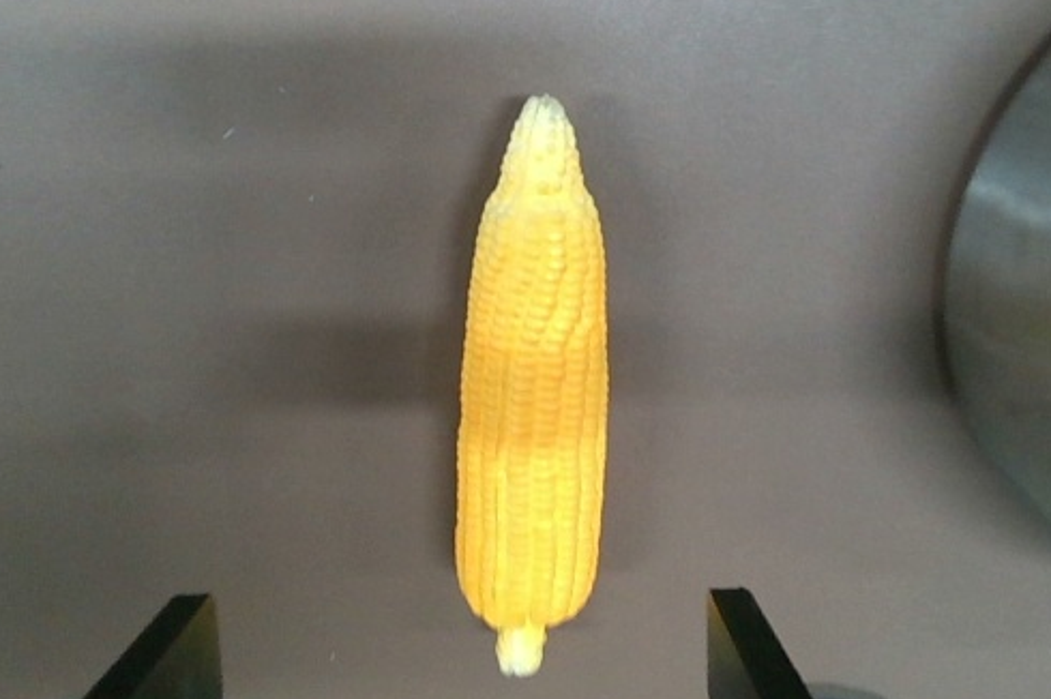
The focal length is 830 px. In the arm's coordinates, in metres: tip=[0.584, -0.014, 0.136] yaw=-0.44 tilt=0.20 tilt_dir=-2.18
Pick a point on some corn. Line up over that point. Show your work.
Corn: pixel (537, 367)
Where the gripper would land: (492, 391)
Offset right in the picture ≈ 0.013 m
Offset up in the picture ≈ 0.010 m
Picture right, in the arm's axes = (cos(yaw), sin(yaw)) = (cos(-0.44), sin(-0.44)) = (0.905, -0.426)
Picture up, in the arm's axes = (-sin(yaw), cos(yaw)) = (0.426, 0.905)
Move = offset right * picture right + offset up * picture up = 0.013 * (0.905, -0.426) + 0.010 * (0.426, 0.905) = (0.016, 0.004) m
Target = tip + move = (0.584, -0.014) + (0.016, 0.004) = (0.600, -0.010) m
Distance to move = sqrt(0.016^2 + 0.004^2) = 0.016 m
Lined up already (within 0.02 m)? 0.016 < 0.02, so yes
